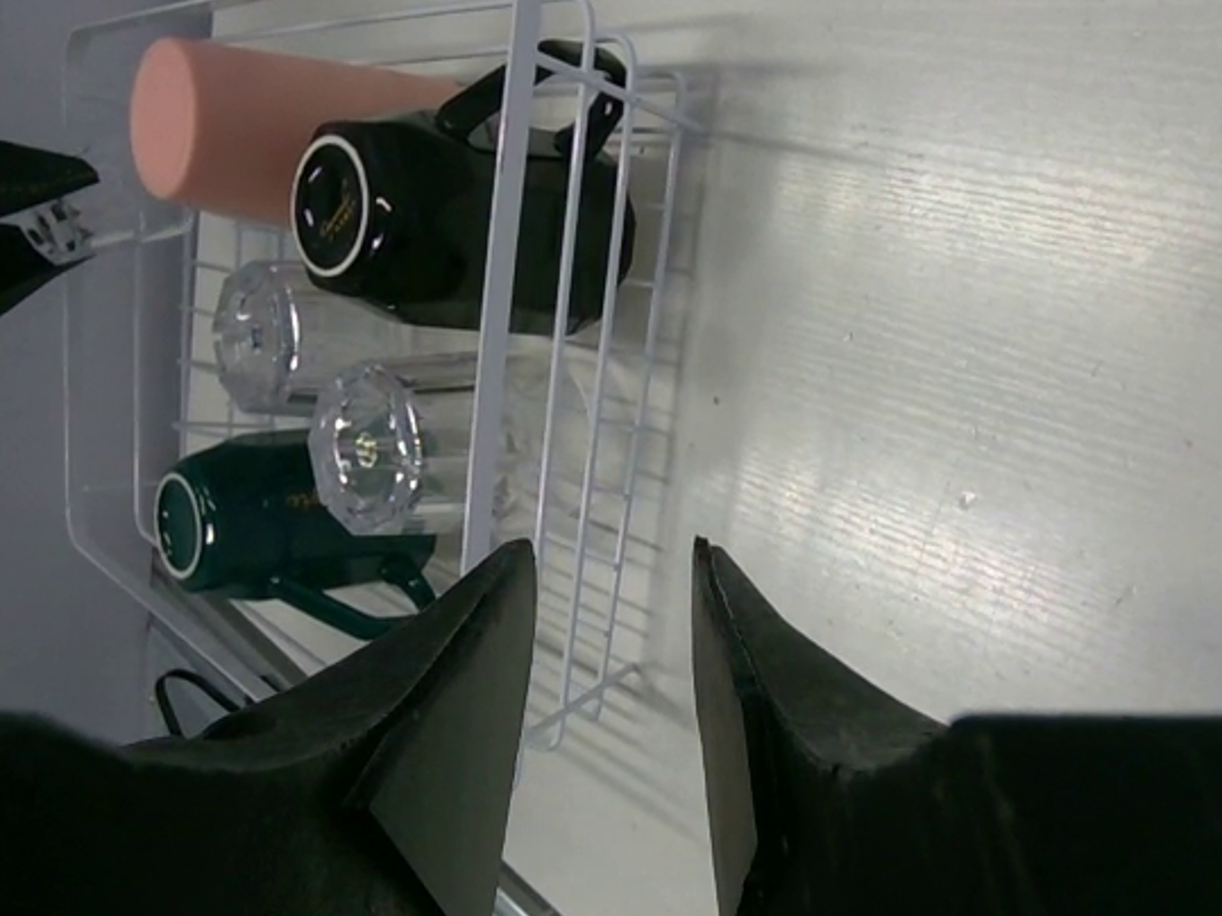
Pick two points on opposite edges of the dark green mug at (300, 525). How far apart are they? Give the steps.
Actual size ≈ 12.6 cm
Endpoints: (159, 485), (425, 561)
Apparent size = √((425 − 159)² + (561 − 485)²) = 277 px
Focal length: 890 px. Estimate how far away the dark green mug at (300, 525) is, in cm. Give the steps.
Distance = focal length × actual size ÷ apparent size = 890 × 12.6 ÷ 277 = 40.5 cm
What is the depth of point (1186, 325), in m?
0.253
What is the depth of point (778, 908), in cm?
6.4
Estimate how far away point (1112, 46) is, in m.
0.260
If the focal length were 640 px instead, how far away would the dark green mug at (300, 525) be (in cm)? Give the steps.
Distance = focal length × actual size ÷ apparent size = 640 × 12.6 ÷ 277 = 29.1 cm
